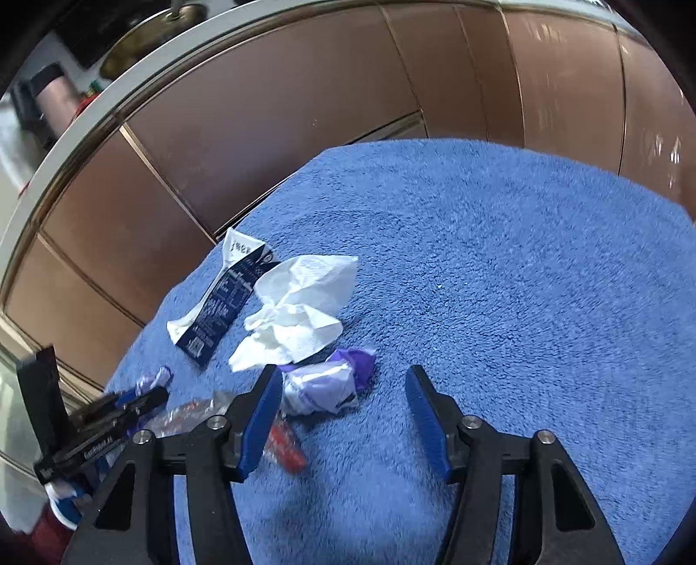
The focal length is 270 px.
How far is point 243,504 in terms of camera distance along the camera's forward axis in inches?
5.12

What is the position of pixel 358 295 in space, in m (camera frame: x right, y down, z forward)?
(0.011, -0.005, 0.197)

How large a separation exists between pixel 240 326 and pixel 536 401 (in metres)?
0.233

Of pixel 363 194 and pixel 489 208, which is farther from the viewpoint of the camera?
pixel 363 194

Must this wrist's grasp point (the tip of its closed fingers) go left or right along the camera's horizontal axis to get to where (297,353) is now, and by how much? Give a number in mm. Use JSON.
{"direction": "left", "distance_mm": 27}

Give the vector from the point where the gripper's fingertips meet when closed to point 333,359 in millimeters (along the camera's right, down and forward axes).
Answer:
(-7, -5, 17)

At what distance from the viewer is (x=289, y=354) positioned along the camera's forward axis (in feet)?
0.489

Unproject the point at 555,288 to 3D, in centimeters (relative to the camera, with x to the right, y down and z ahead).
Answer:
(14.0, -0.9, 13.7)

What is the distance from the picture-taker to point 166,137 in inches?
12.31

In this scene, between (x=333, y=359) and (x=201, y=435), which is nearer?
(x=201, y=435)

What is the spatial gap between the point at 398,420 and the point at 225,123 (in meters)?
0.498

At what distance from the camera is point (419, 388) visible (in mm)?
99

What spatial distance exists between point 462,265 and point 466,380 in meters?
0.084

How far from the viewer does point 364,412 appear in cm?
14.5

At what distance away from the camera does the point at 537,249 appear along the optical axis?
0.515ft

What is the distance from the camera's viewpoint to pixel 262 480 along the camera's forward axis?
0.139 metres

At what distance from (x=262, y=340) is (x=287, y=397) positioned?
39 mm

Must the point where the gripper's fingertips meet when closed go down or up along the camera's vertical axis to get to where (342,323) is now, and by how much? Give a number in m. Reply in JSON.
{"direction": "up", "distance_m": 0.022}

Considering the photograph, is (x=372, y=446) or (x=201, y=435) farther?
(x=372, y=446)

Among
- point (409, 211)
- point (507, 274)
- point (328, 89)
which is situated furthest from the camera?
point (328, 89)

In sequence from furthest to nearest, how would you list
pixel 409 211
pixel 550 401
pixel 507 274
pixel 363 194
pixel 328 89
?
pixel 328 89
pixel 363 194
pixel 409 211
pixel 507 274
pixel 550 401

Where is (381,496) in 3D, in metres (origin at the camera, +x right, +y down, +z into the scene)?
(0.020, 0.102, 0.113)

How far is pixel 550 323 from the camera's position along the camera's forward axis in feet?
0.417

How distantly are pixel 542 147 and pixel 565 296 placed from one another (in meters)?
1.097

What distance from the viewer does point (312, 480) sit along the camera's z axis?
130mm

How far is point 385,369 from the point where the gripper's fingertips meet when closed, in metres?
0.037

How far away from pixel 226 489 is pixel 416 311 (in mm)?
149
